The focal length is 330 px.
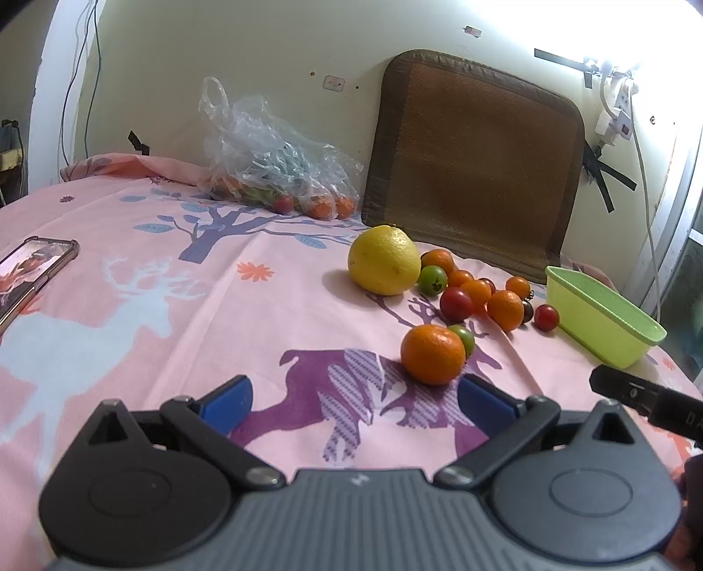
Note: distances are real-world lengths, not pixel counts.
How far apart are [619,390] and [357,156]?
1.587 feet

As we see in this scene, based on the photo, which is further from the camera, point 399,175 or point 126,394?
point 399,175

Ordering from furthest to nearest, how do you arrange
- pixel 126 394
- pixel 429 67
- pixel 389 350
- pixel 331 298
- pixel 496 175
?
pixel 496 175, pixel 429 67, pixel 331 298, pixel 389 350, pixel 126 394

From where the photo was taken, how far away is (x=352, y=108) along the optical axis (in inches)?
18.02

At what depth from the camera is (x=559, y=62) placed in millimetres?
387

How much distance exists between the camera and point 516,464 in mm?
61

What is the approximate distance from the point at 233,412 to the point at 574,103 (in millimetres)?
667

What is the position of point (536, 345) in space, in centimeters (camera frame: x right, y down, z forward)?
(16.5, 4.1, 27.4)

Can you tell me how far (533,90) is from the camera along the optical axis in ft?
1.346

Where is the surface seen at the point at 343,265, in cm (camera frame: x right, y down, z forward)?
(-1.6, -3.6, 31.8)

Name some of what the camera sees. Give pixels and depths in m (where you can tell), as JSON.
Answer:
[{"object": "empty lime-green basket", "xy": [602, 321], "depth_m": 0.275}, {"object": "power strip", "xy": [620, 112]}, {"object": "clear plastic bag", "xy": [273, 171]}, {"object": "brown woven cushion", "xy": [475, 163], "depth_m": 0.478}, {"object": "big yellow lemon", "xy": [383, 259], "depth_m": 0.258}, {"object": "green tomato", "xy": [464, 337]}]

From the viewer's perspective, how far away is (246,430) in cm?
13.6

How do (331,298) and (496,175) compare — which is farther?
(496,175)

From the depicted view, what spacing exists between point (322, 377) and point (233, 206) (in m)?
0.325

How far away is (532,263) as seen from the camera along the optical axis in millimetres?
521

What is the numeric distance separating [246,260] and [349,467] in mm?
199

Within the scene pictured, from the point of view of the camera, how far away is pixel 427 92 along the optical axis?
1.407 feet

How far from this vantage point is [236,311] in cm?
20.5
